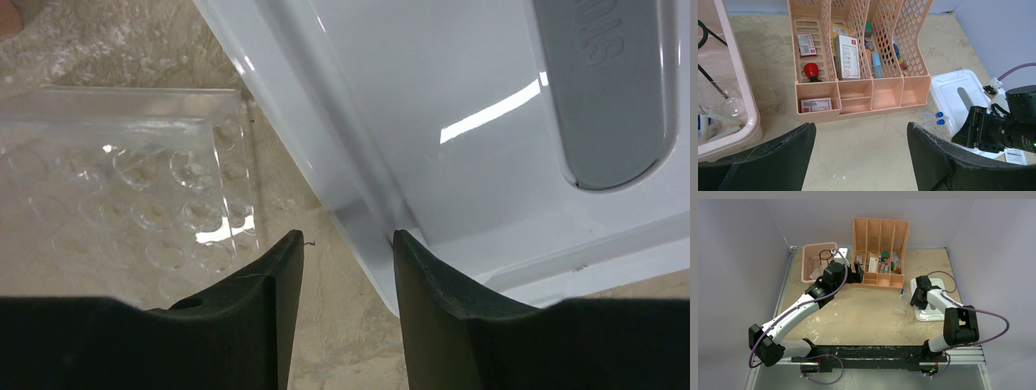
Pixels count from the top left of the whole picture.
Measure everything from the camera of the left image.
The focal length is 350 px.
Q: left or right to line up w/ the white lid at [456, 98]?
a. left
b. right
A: b. right
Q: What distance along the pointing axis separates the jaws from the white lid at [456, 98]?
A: 0.019 metres
